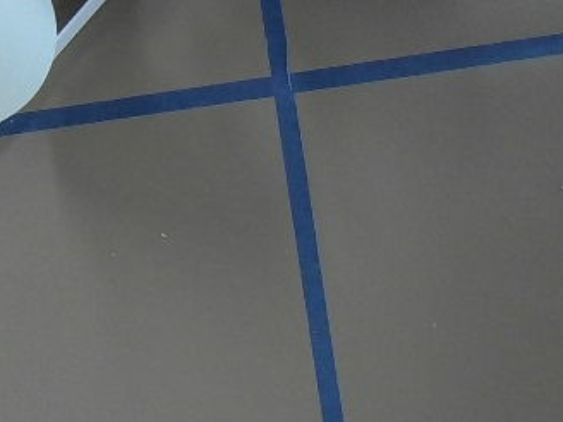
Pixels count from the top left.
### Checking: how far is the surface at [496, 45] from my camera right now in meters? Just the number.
0.403

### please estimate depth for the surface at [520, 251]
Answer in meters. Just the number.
0.399

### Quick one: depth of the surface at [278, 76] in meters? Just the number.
0.399

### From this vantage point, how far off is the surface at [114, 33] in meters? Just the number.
0.396

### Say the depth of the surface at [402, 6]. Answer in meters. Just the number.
0.403

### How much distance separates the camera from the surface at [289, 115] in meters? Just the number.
0.398

